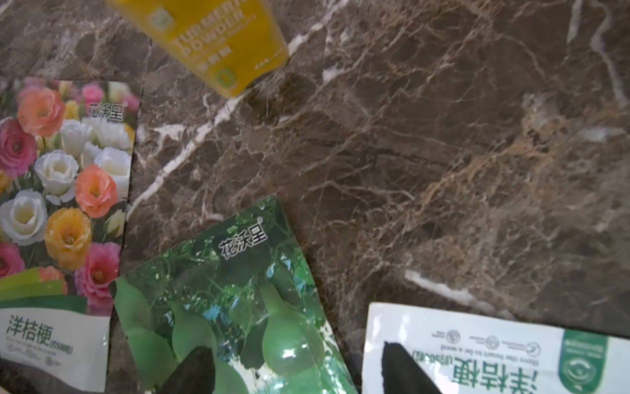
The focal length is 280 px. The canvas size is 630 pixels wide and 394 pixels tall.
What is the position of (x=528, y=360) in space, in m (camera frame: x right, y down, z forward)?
(0.093, 0.067, 0.131)

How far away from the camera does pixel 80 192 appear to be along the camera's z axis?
0.549 ft

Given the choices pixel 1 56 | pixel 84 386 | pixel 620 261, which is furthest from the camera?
pixel 1 56

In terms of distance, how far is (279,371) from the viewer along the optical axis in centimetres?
14.3

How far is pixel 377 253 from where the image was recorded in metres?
0.143

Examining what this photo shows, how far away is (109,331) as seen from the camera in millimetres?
162

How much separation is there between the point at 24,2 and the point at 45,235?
0.493 feet

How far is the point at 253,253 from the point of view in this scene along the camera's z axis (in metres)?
0.149

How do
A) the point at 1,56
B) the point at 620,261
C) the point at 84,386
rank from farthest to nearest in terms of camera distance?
the point at 1,56 → the point at 84,386 → the point at 620,261

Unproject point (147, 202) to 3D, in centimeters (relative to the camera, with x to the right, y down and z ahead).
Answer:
(-10.1, 0.3, 16.2)

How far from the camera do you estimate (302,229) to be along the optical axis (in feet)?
0.488

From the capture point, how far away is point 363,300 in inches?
5.64

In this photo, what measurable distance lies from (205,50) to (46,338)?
0.630 feet

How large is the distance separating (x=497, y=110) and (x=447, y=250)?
0.213 ft

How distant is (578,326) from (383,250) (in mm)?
86

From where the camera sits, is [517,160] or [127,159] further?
[127,159]

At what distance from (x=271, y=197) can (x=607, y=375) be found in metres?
0.162

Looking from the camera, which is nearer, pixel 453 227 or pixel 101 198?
pixel 453 227

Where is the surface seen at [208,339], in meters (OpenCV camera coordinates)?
(-0.059, 0.073, 0.151)

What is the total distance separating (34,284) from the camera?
6.69 inches

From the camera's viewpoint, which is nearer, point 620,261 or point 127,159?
point 620,261

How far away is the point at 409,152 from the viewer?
0.468 feet
